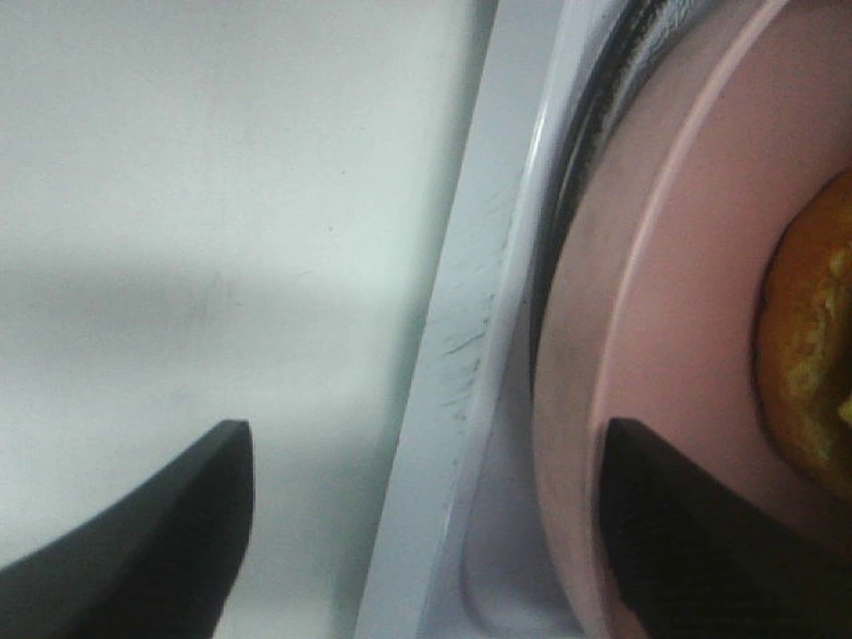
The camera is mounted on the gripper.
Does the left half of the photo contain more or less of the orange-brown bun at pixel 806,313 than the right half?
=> less
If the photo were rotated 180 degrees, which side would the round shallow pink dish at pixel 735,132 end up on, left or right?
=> left
